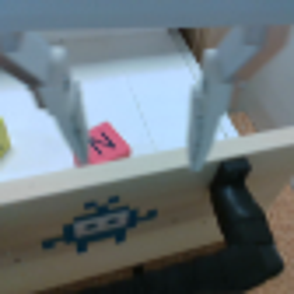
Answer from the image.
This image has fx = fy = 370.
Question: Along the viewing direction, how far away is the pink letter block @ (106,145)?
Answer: 29.3 centimeters

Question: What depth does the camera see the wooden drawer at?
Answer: 26.3 centimeters

